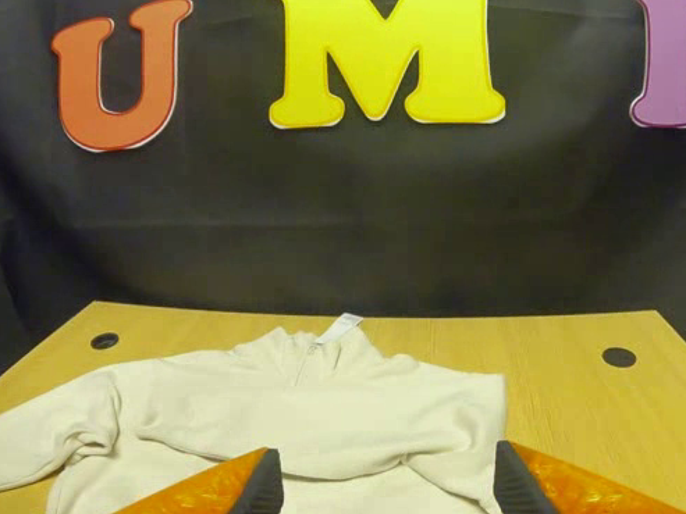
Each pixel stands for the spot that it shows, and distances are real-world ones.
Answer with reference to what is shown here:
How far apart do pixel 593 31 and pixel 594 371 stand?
601mm

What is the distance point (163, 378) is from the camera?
594 millimetres

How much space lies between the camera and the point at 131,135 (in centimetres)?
70.4

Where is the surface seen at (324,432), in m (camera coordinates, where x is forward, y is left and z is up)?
(0.474, 0.024, -0.228)

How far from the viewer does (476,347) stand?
25.78 inches

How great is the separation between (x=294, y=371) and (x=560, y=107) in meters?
0.605

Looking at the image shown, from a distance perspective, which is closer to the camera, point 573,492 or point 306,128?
point 573,492

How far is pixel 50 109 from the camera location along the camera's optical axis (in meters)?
0.701

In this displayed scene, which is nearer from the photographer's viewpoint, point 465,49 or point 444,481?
point 444,481

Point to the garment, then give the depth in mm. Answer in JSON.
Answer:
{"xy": [358, 492], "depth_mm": 386}

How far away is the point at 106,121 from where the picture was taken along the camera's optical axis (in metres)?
0.699

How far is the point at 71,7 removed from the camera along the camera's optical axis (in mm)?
614

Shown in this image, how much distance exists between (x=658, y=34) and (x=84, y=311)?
1.263 meters

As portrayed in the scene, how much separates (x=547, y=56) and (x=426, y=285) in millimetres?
477

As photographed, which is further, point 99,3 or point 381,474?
point 99,3

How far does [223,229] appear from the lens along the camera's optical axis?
75.5 cm

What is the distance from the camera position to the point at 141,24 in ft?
2.041

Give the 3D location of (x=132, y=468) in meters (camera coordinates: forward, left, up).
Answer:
(0.409, 0.243, -0.268)
